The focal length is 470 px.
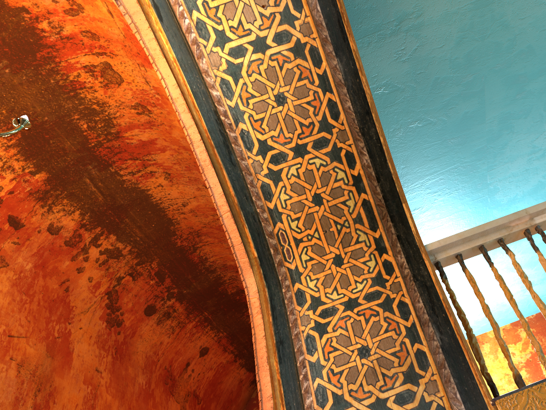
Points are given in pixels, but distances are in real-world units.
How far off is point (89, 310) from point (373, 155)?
11.2 ft

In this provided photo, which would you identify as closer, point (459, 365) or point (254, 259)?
point (459, 365)

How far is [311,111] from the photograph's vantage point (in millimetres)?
3219

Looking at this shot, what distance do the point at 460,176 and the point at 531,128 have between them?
2.62 feet

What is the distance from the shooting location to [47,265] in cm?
482

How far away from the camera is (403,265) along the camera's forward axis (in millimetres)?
2972

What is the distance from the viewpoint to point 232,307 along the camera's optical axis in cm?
661

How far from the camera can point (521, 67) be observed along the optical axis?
3728 millimetres

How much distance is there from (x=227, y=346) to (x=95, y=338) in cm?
219

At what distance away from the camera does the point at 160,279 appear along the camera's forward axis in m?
5.82

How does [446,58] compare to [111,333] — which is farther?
[111,333]

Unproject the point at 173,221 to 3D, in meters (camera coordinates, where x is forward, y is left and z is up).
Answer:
(5.51, 1.03, -0.19)

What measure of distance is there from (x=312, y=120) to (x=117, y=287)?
3.20 meters

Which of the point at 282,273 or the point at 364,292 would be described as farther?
the point at 282,273

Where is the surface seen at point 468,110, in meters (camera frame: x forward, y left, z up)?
(3.96, -1.67, 0.84)

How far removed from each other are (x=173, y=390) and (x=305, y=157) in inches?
161

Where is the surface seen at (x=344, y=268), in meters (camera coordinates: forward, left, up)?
(3.12, -0.47, -0.42)

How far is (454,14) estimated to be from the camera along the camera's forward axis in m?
3.41

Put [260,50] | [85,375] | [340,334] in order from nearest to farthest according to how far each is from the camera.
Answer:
[340,334]
[260,50]
[85,375]

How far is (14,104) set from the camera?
438 centimetres

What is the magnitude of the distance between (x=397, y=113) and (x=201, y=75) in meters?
1.61

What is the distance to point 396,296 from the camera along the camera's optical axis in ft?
9.29

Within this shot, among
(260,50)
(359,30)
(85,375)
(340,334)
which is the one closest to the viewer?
(340,334)
